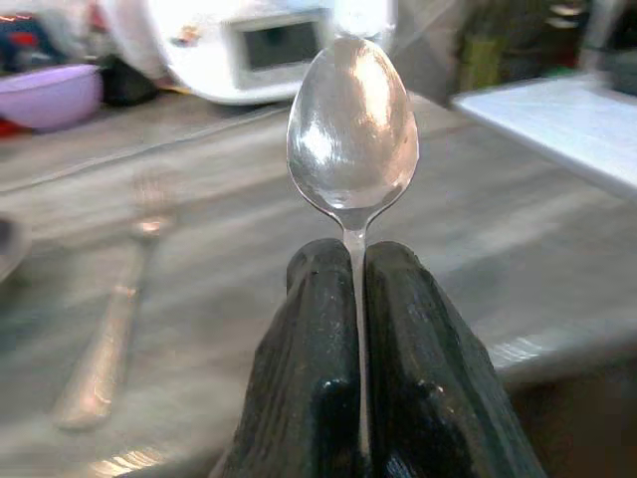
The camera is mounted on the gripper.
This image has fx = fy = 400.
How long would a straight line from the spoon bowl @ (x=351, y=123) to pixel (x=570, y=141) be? 292 mm
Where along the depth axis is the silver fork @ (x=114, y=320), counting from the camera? 209 mm
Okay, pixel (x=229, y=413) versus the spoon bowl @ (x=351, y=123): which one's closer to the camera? the spoon bowl @ (x=351, y=123)
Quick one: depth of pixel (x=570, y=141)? 332 mm
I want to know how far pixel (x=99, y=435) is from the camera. 156 mm
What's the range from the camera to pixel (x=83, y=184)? 381 mm
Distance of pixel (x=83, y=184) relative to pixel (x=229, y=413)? 314 mm
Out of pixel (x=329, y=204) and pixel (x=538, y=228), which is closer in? pixel (x=329, y=204)
